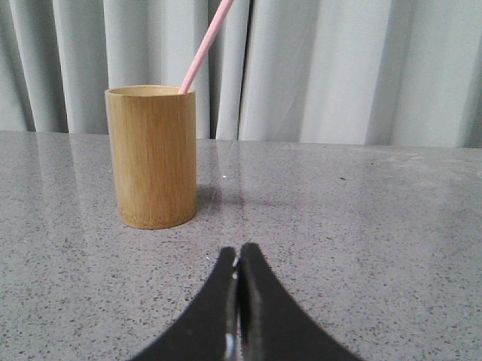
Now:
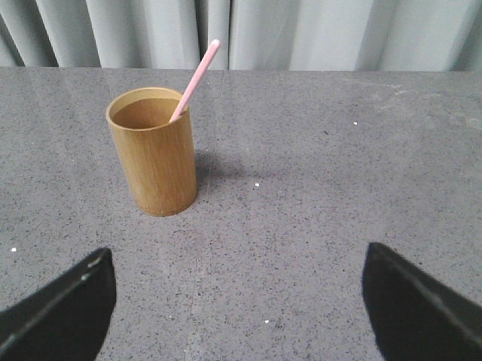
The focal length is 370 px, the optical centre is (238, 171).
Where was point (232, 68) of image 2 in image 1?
[241, 138]
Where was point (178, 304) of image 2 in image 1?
[156, 308]
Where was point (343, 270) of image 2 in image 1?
[385, 284]
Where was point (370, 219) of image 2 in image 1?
[409, 242]
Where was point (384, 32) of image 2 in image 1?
[391, 108]
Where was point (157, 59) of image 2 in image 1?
hidden
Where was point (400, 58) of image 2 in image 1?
[410, 135]
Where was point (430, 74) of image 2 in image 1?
[444, 148]
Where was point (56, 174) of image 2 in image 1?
[36, 195]
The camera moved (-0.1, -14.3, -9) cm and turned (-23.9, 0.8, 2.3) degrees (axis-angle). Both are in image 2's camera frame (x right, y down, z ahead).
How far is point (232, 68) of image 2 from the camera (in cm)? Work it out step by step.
Match in image 1: (241, 138)
Lens distortion: small
Without the rotation = (241, 138) rotated by (23.9, -0.8, -2.3) degrees = (231, -34)
Parallax in y = -34 - 68 = -102 px
Pixels from centre = -34 - 171 = -205 px
Depth = (focal length * move down - pixels from centre * move ahead) / parallax = (370 * (-14.3) - (-205) * (-9)) / (-102) = (-5291 - 1845) / (-102) = -7136 / (-102) = 70.0 cm
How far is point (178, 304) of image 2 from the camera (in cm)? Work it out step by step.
Match in image 1: (156, 308)
Lens distortion: small
Without the rotation = (156, 308) rotated by (23.9, -0.8, -2.3) degrees = (158, 151)
Parallax in y = 151 - 304 = -153 px
Pixels from centre = 151 - 171 = -20 px
Depth = (focal length * move down - pixels from centre * move ahead) / parallax = (370 * (-14.3) - (-20) * (-9)) / (-153) = (-5291 - 180) / (-153) = -5471 / (-153) = 35.8 cm
